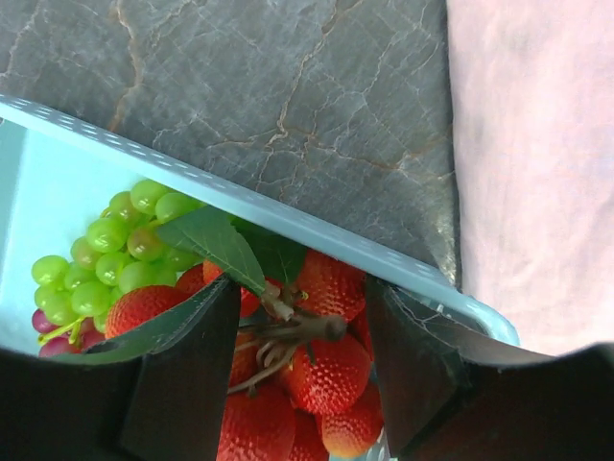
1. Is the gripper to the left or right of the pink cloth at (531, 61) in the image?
left
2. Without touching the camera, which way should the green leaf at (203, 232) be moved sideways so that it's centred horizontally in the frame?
right
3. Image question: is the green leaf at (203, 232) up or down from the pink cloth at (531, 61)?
down
